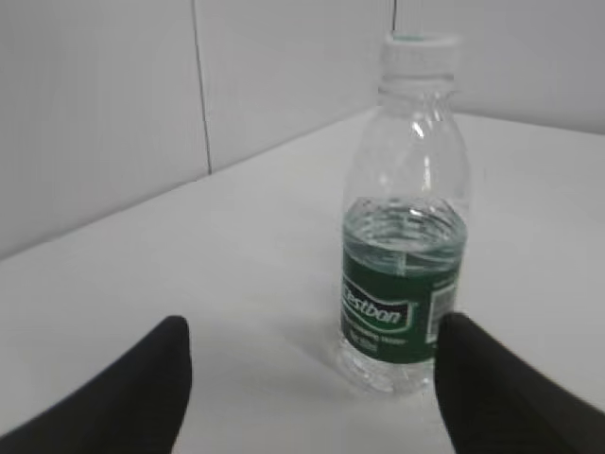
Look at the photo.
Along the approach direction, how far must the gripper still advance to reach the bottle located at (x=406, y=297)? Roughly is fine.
9 cm forward.

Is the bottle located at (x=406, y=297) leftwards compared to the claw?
No

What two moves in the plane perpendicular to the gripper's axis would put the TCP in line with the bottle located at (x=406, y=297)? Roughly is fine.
5 cm right; 4 cm down.

